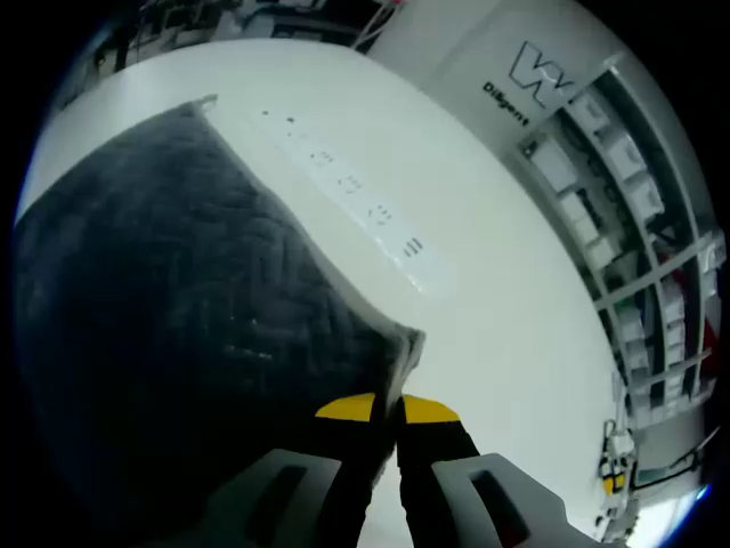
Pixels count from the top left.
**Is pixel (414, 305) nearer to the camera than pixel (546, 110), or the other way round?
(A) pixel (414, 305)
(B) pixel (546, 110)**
A

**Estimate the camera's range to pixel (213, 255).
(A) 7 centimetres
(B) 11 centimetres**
B

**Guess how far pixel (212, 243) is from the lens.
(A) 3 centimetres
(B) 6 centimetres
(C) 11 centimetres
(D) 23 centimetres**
C

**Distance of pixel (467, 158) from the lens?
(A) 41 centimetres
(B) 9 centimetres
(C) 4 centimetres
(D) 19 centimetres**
A

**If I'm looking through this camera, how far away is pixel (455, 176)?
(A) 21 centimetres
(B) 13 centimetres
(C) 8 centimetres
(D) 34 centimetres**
D

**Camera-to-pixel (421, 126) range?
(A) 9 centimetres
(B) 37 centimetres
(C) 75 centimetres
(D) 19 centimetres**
B

